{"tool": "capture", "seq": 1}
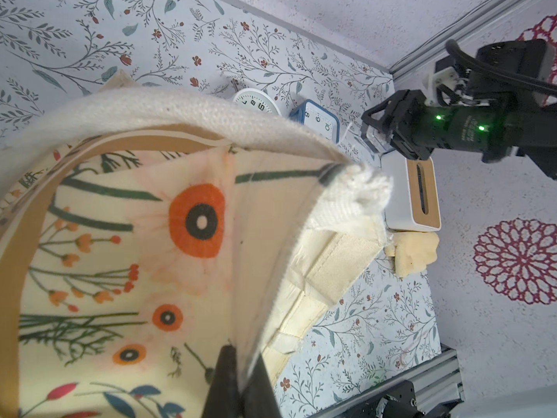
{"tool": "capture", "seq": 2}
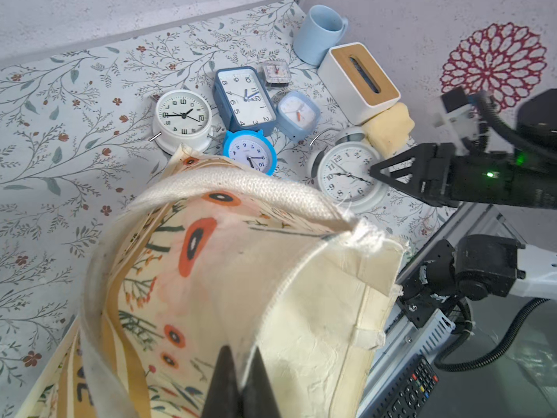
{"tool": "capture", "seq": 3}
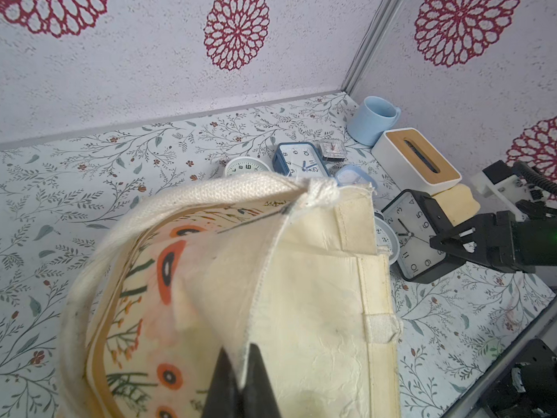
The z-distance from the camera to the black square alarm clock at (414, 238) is 20.0 inches.
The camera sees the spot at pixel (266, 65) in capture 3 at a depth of 27.3 inches.
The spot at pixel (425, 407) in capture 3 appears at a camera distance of 16.4 inches.
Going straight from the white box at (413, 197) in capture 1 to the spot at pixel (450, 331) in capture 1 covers 14.5 inches.
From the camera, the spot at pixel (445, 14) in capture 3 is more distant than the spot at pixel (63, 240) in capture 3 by 12.4 inches.
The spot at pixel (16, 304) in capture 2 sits 12.0 inches from the camera.
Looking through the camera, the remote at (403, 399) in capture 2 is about 17.8 inches away.
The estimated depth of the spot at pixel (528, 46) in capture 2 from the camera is 22.4 inches.
